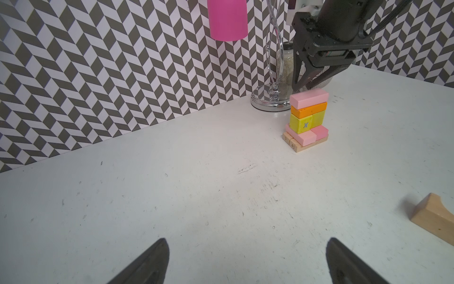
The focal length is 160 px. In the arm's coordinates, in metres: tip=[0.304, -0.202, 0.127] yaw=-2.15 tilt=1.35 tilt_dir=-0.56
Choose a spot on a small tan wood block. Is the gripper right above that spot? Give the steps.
Small tan wood block: at (432, 217)
Going straight down, the gripper lands: below the picture
Error right in the picture ≈ 0.210 m
Error up in the picture ≈ 0.056 m
Picture right, in the arm's axes = (cos(yaw), sin(yaw)) = (cos(-2.15), sin(-2.15)) = (-0.547, -0.837)
Picture up, in the arm's axes = (-sin(yaw), cos(yaw)) = (0.837, -0.547)
Move = error right · picture right + error up · picture up = 0.210 · (-0.547, -0.837) + 0.056 · (0.837, -0.547) = (-0.068, -0.206) m
Goal = tip + move = (0.304, -0.202) + (-0.068, -0.206) = (0.236, -0.408) m
Length of the move = √((-0.068)² + (-0.206)²) = 0.217 m
Lined up (within 0.02 m)? 0.217 ≥ 0.02, so no
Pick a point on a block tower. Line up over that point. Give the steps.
Block tower: at (306, 133)
Going straight down, the gripper lands: below the picture
Error right in the picture ≈ 0.115 m
Error up in the picture ≈ 0.222 m
Picture right, in the arm's axes = (cos(yaw), sin(yaw)) = (cos(-2.15), sin(-2.15)) = (-0.547, -0.837)
Picture up, in the arm's axes = (-sin(yaw), cos(yaw)) = (0.837, -0.547)
Move = error right · picture right + error up · picture up = 0.115 · (-0.547, -0.837) + 0.222 · (0.837, -0.547) = (0.123, -0.218) m
Goal = tip + move = (0.304, -0.202) + (0.123, -0.218) = (0.427, -0.420) m
Length of the move = √(0.123² + (-0.218)²) = 0.250 m
Lined up to begin with (within 0.02 m)? 0.250 ≥ 0.02, so no
